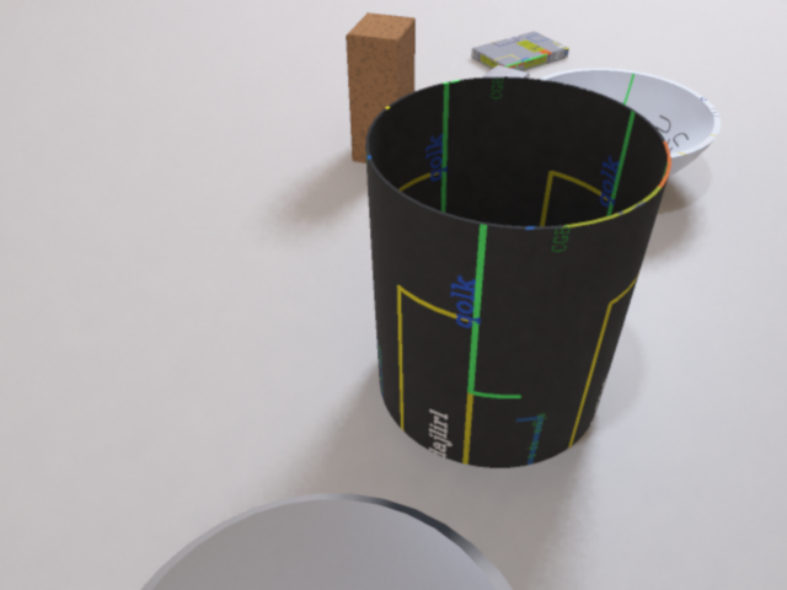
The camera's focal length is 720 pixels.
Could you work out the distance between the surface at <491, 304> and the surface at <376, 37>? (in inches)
8.7
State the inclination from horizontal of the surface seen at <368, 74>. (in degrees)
90
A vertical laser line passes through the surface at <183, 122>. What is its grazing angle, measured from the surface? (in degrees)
90
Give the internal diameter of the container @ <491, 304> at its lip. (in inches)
3.7
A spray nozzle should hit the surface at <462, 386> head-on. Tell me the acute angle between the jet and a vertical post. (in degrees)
89
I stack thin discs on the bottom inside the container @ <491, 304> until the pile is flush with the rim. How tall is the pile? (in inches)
4.3
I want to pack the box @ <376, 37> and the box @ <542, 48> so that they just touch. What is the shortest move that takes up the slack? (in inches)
4.5
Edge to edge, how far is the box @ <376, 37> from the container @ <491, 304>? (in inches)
4.9
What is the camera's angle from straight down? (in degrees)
49
